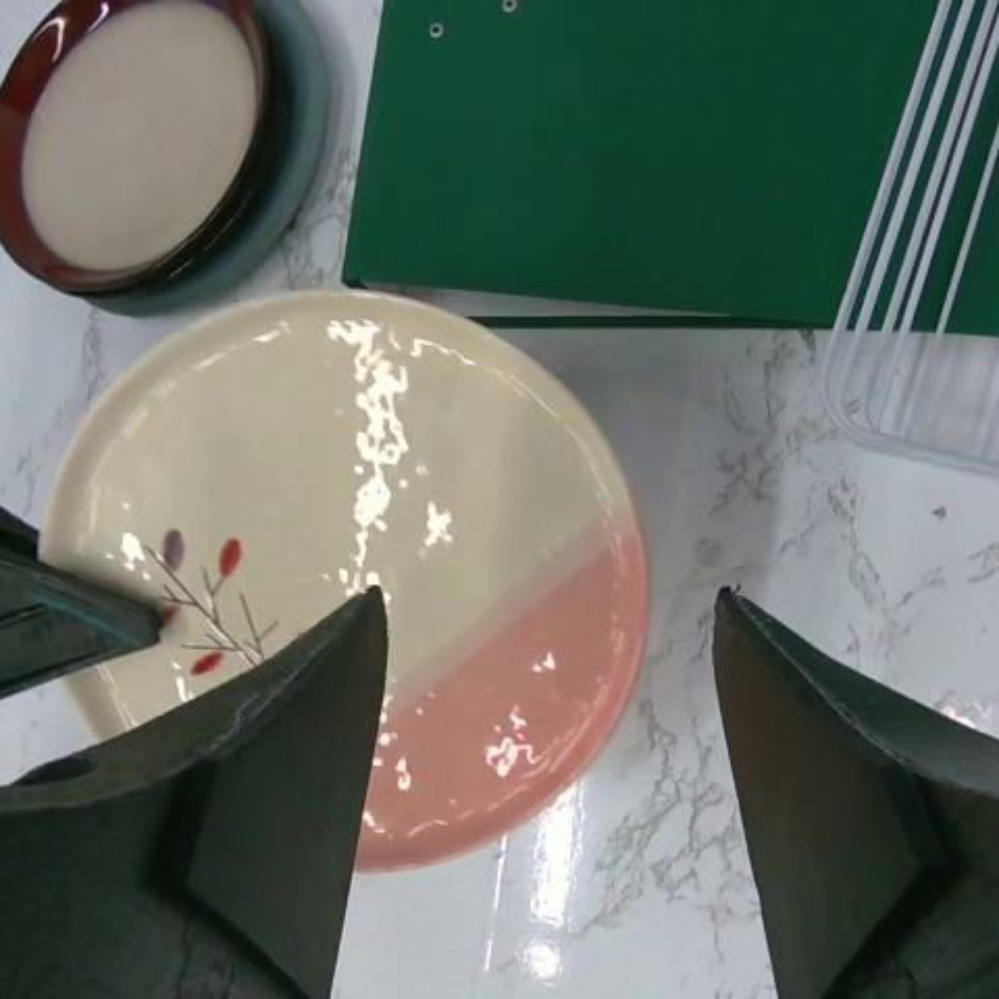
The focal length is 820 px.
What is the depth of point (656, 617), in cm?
37.1
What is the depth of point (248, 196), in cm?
44.0
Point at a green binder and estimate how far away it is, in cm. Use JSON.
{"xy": [677, 157], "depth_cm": 34.8}
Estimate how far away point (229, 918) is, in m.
0.08
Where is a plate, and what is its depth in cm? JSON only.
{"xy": [311, 448], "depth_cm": 26.9}
